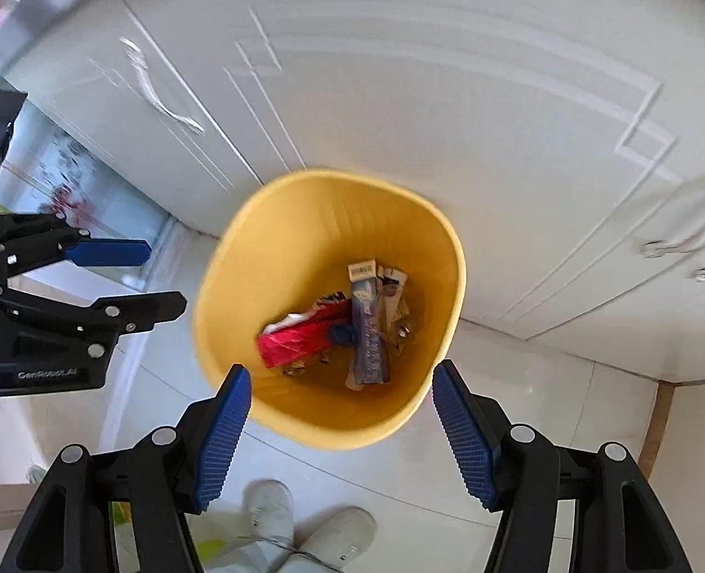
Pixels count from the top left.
Q: does the point at 340,394 sit further than 21 centimetres away from the lens
A) Yes
B) No
A: A) Yes
Q: Determine whether the point at 119,471 or the point at 540,96 is closer to the camera.
A) the point at 119,471
B) the point at 540,96
A: A) the point at 119,471
Q: Which is closer to where the photo was taken from, the point at 451,490 or the point at 438,69?
A) the point at 451,490
B) the point at 438,69
A: B) the point at 438,69
Q: camera to the point at 615,358 distance pls
A) 10.9 centimetres
B) 22.8 centimetres
C) 48.0 centimetres
D) 100.7 centimetres
A: C) 48.0 centimetres
Q: How far into the scene is the point at 442,129, counting from the camera?
A) 18.7 centimetres
B) 28.2 centimetres
A: A) 18.7 centimetres
